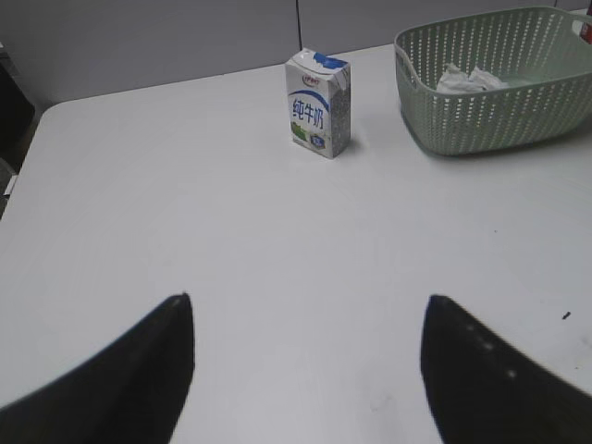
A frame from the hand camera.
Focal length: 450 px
- From this vantage point, how far off is the point at <467, 33>? In inches, please. A rough figure will do. Just the number.
= 23
- From this vantage point, how far off is the point at <261, 222>? In inches, please. A rough figure will do. Just the number.
= 18
- From this vantage point, how far off is the point at <69, 254>? In inches, please. A rough figure will do. Just the number.
= 18
- From this vantage point, how far off is the point at <531, 328>? In inches, please. A rough figure will do. Just the number.
= 14
- From this vantage point, how far off is the point at <438, 413>? In inches, please. A rough figure will do. Just the number.
= 4
- From this vantage point, how far off is the point at <110, 199>? In inches, please. A rough figure will do. Just the number.
= 20
